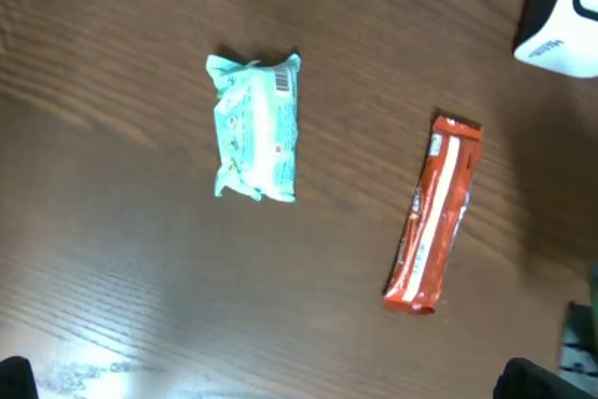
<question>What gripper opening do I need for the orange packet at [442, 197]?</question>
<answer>Something like 5 centimeters.</answer>
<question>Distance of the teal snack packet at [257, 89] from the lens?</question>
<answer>Looks like 38 centimeters.</answer>
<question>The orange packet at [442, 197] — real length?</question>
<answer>That's around 18 centimeters.</answer>
